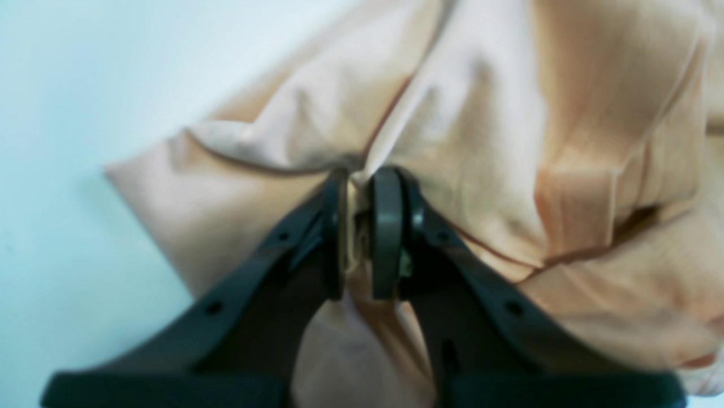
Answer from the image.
### The surface at 83,324 is how far from the camera? Use millimetres.
165

### distance from camera to the surface at 215,162? Use millimetres.
129

### Does the surface at 492,158 lie farther from the camera than the surface at 498,296? (yes/no)
Yes.

### the depth at the surface at 341,77? Use millimetres.
114

### How far back from the lens is the surface at 106,47? Use millimetres.
144

### Quick check: how far is the surface at 498,296 from the surface at 341,77? Use millimetres.
91

### Can you tell how far the surface at 97,141 is from the camera? Use millimetres.
150

### how far is it the surface at 106,47 to the surface at 215,162
Use millimetres.
84

